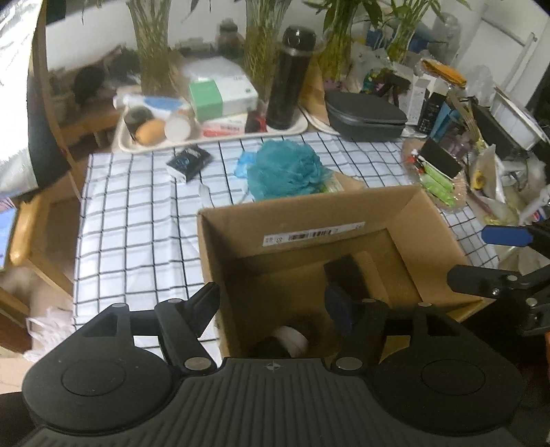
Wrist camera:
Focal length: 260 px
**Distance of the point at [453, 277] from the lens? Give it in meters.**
0.136 m

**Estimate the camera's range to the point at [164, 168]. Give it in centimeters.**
44.7 cm

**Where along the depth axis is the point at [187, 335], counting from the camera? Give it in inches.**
2.9 in

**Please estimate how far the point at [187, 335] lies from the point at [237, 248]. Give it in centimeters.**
19.3 cm

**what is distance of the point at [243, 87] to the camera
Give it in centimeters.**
47.8 cm

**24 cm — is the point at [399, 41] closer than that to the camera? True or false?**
false

